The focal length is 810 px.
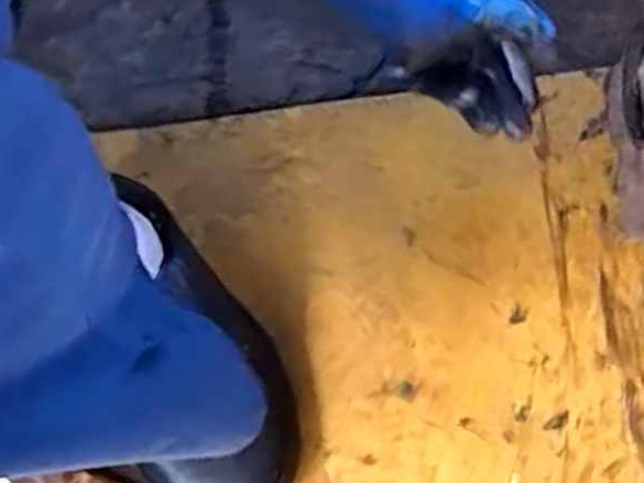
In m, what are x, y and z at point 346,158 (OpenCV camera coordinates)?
(0.022, -0.068, 0.661)

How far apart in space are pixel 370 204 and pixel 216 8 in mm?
235

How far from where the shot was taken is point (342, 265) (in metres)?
0.633

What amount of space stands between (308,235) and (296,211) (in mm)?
23

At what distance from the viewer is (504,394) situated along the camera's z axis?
0.584 meters

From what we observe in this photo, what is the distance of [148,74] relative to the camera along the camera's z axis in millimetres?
717

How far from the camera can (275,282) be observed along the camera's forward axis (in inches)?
24.98

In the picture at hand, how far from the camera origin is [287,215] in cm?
65.1

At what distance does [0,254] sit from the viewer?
23.4 cm

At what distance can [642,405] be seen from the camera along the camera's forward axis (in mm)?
565

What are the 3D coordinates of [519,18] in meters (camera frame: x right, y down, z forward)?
(0.124, -0.141, 0.489)

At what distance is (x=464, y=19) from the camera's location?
0.475 metres

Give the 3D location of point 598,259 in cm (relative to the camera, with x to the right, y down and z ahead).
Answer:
(21.4, 1.4, 60.4)

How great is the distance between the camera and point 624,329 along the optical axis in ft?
1.918
